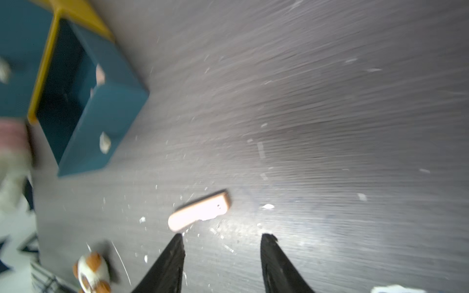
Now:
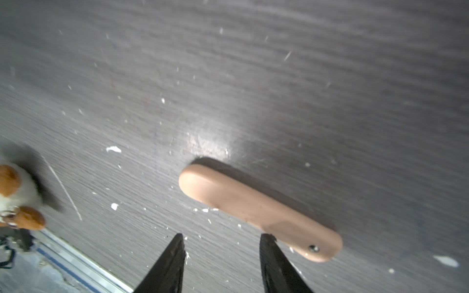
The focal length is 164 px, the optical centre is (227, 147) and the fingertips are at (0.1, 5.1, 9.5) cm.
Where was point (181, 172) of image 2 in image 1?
[169, 217]
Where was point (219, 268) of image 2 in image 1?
[202, 275]
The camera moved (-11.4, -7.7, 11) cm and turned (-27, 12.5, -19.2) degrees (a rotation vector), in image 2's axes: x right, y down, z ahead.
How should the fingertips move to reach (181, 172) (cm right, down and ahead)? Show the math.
Match in image 1: (169, 217)
Lens distortion: small, but non-square pixels can throw off triangulation
Estimated depth ~ 11.0 cm
Right of the camera = (x - centre x) * depth / focal length = (181 - 227) * 11.0 / 164 = -3.1 cm
Down from the camera = (y - centre y) * depth / focal length = (172 - 147) * 11.0 / 164 = 1.7 cm
From the fingertips = (right, down, depth) - fingertips = (-3.1, 1.7, 11.0) - (0.1, 5.1, 9.5) = (-3.2, -3.4, 1.5) cm
Would the fingertips close on that exact spot? no
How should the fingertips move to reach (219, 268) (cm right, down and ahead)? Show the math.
Match in image 1: (202, 275)
Lens distortion: small
Corrected for the turn = (202, 275) rotated by (27, -12.5, 19.2) degrees = (148, 167)
Shift in y = 167 - 268 = -101 px
Pixels from centre = 167 - 147 = 20 px
Depth = (focal length * move down - pixels from centre * move ahead) / shift = (164 * (-7.7) - 20 * 11) / (-101) = (-1262.8 - 220) / (-101) = -1482.8 / (-101) = 14.7 cm
Right of the camera ~ -0.6 cm
Down from the camera ~ 10.1 cm
From the fingertips = (right, down, depth) - fingertips = (-0.6, 10.1, 14.7) - (0.1, 5.1, 9.5) = (-0.7, 5.0, 5.2) cm
Would the fingertips close on that exact spot? no
